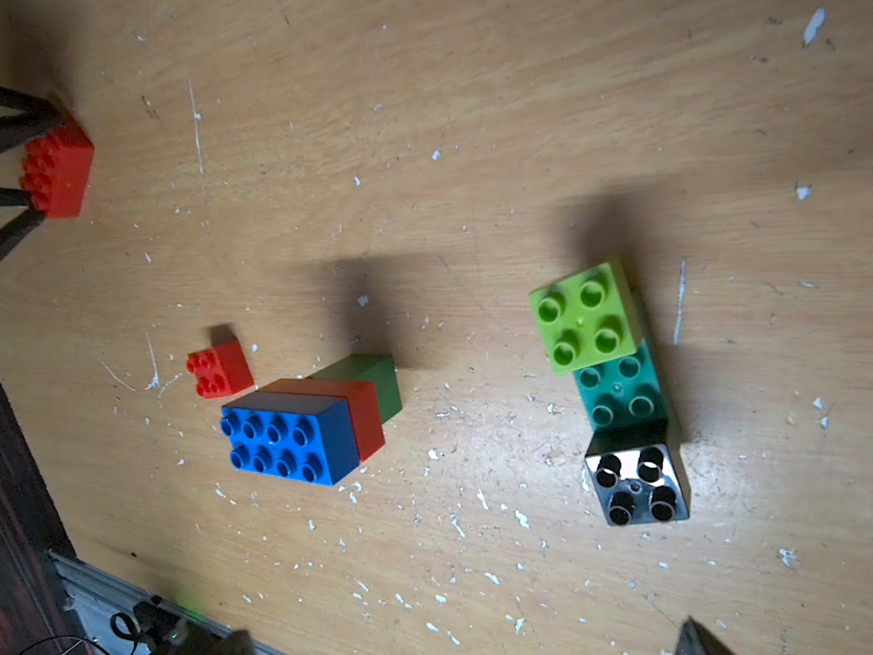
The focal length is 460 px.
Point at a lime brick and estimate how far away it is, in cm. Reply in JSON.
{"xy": [586, 313], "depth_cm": 16.4}
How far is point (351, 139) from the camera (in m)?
0.226
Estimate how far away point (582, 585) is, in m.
0.251
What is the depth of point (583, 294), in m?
0.160
